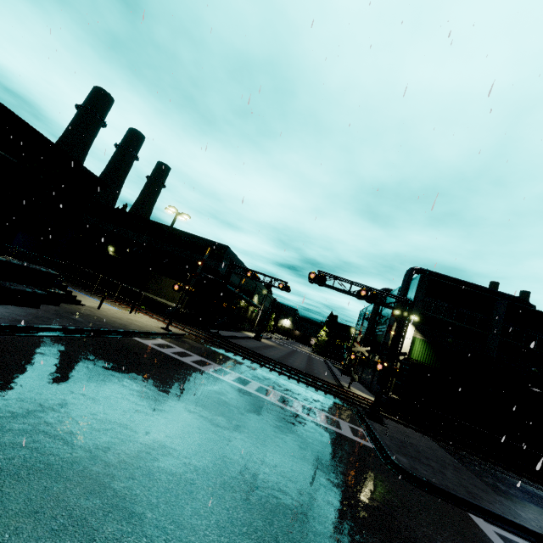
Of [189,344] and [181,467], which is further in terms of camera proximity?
[189,344]

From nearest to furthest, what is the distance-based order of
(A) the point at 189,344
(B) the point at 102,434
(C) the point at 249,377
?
(B) the point at 102,434
(C) the point at 249,377
(A) the point at 189,344

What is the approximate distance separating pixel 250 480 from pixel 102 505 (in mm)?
3498

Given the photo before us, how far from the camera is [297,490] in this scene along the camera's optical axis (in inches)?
281

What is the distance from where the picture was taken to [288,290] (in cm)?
3170

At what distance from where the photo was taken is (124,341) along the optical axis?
1494cm

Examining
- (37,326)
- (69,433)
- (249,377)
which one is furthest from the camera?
(249,377)

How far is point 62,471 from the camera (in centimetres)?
488

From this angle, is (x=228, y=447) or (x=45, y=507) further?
(x=228, y=447)

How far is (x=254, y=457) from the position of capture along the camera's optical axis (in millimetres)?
7980

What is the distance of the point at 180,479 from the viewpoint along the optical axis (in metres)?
5.84

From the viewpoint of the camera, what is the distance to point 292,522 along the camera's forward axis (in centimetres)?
588

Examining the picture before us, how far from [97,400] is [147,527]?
4.47m

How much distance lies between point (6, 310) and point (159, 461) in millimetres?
10513

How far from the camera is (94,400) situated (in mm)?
7707

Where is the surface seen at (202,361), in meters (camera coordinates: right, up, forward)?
(-4.40, -5.75, 17.28)

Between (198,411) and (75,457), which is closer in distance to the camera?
(75,457)

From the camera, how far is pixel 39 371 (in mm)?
8117

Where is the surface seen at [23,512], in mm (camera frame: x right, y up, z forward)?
(-3585, -3475, 3922)

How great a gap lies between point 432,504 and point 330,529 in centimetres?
594

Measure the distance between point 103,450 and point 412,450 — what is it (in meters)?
15.5

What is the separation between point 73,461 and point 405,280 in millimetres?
33608

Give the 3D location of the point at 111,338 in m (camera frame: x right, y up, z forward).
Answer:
(-8.52, -3.59, 14.47)
